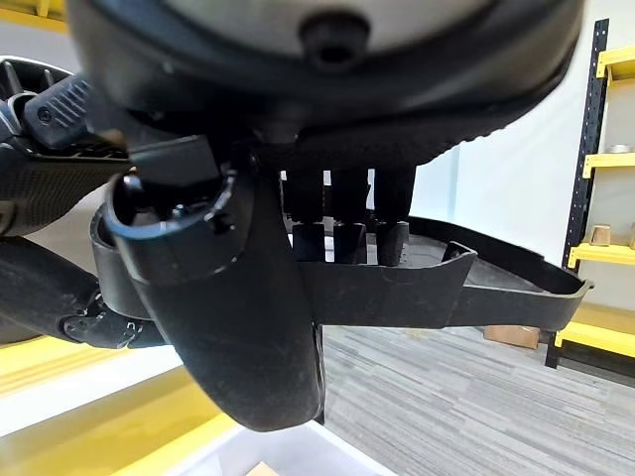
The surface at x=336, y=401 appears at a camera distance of 115.9 centimetres.
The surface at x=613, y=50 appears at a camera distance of 116.9 centimetres.
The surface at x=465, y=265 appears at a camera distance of 9.7 centimetres.
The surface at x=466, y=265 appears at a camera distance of 9.7 centimetres.
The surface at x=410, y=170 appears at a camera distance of 9.7 centimetres.
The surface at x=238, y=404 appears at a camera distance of 8.5 centimetres.
